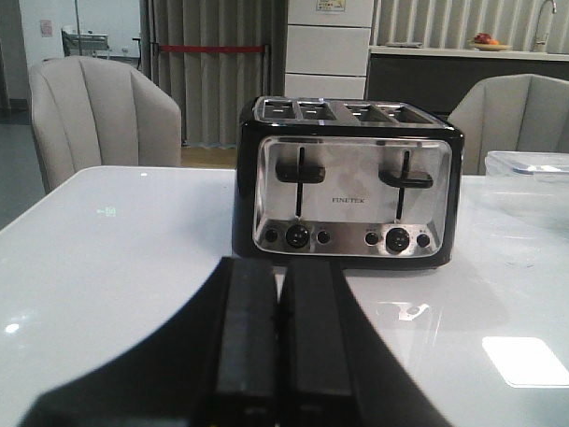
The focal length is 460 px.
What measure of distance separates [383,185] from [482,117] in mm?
1356

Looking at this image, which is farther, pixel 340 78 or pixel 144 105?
pixel 340 78

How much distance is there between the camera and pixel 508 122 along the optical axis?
1673 mm

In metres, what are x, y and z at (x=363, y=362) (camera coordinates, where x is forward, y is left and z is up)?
(0.080, -0.013, -0.025)

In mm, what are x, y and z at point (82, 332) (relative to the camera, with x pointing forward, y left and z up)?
(427, 184, -108)

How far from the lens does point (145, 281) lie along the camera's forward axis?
1.684ft

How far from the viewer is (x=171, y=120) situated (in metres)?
1.591

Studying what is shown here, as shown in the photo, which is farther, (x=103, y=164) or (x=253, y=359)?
(x=103, y=164)

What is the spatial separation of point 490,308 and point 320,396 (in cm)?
47.8

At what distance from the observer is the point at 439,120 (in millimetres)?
552

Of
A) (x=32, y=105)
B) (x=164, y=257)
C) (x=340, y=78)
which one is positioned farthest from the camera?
(x=340, y=78)

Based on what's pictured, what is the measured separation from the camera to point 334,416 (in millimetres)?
71

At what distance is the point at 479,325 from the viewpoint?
46.4 cm

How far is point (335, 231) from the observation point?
52.8 centimetres

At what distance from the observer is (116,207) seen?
71.4 cm

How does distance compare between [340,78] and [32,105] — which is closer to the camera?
[32,105]

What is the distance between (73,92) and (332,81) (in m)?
2.279

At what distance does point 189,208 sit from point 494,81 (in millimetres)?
1404

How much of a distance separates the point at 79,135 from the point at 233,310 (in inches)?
58.65

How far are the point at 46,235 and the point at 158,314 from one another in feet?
0.841

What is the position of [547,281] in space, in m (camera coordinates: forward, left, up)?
(0.554, -0.311, -0.080)

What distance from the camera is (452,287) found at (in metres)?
0.533

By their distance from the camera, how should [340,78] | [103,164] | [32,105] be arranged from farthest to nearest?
[340,78]
[103,164]
[32,105]
